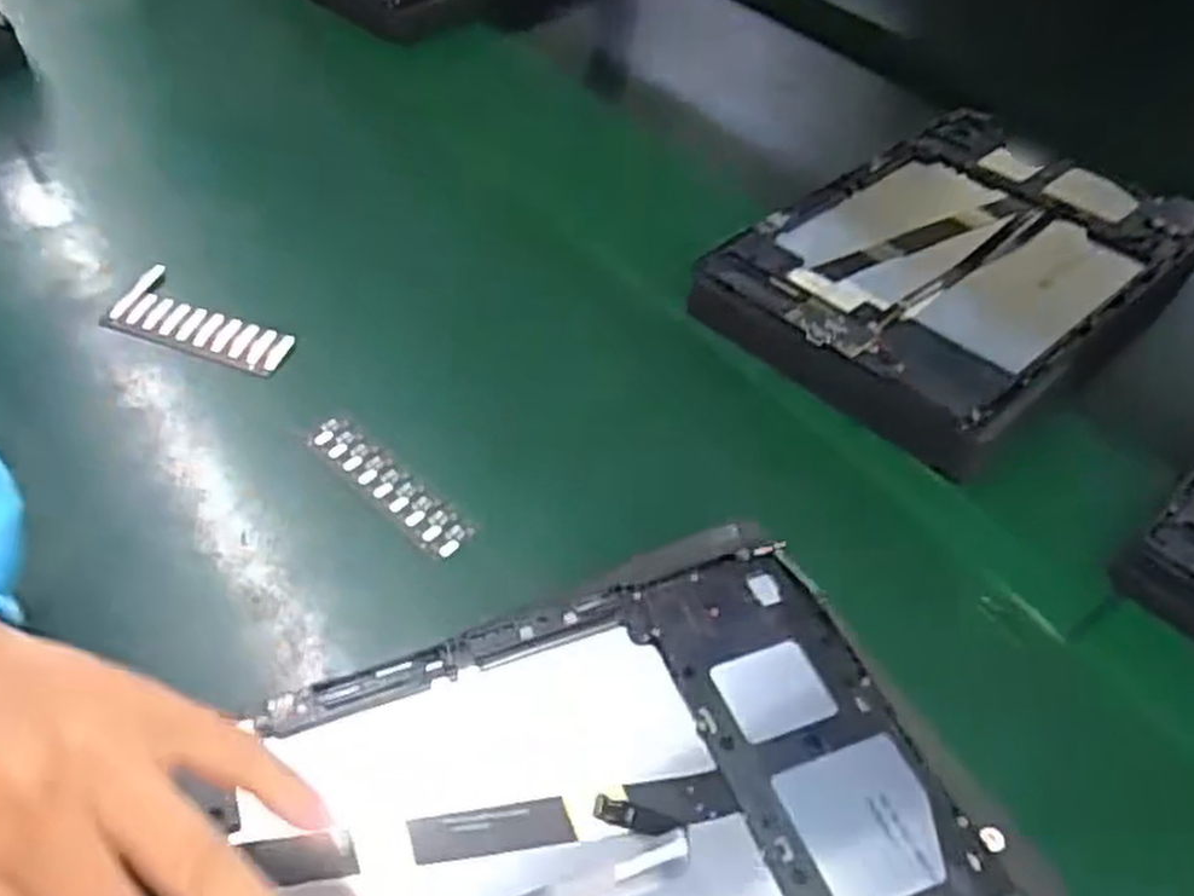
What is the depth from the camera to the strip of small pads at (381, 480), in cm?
39.2
